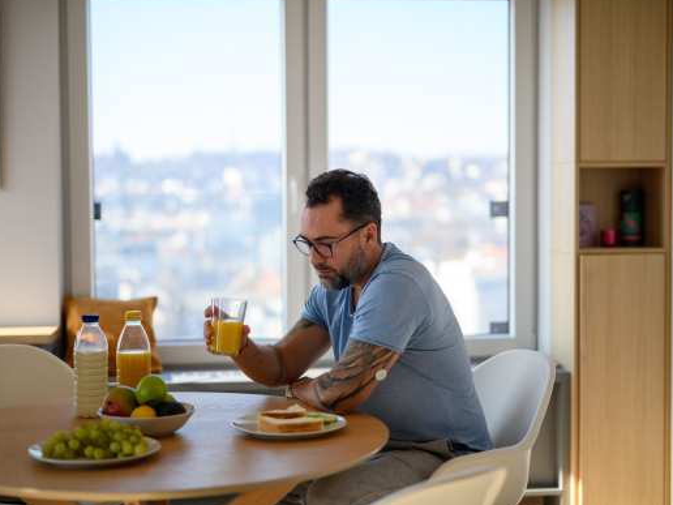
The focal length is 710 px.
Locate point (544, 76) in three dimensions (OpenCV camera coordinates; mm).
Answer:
(926, -784, 3191)

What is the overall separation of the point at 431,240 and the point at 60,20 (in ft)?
6.20

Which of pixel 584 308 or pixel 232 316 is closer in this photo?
pixel 232 316

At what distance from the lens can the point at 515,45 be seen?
3.25 meters

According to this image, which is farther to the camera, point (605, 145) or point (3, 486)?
point (605, 145)

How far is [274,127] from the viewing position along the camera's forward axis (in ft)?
10.5

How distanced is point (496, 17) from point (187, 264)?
1.81 metres

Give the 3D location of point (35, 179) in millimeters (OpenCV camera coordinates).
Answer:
(-1231, -299, 2896)

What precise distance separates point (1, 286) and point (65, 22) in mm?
1148

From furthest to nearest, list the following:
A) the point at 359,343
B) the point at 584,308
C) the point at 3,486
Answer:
the point at 584,308 → the point at 359,343 → the point at 3,486

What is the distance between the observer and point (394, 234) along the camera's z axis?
3.28 m

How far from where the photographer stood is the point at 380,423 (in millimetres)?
1723

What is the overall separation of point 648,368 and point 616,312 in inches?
10.6

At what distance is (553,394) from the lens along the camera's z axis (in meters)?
3.01

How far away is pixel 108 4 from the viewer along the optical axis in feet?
10.1

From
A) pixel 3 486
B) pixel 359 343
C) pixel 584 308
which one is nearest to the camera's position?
pixel 3 486

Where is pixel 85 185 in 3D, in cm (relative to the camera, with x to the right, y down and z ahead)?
(-109, -29, 306)

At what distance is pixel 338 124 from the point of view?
3.23 meters

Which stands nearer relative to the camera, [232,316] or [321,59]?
[232,316]

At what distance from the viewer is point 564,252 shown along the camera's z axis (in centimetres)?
302

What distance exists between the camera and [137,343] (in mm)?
1792

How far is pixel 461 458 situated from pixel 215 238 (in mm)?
1754

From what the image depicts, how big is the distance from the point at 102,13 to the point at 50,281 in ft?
3.88
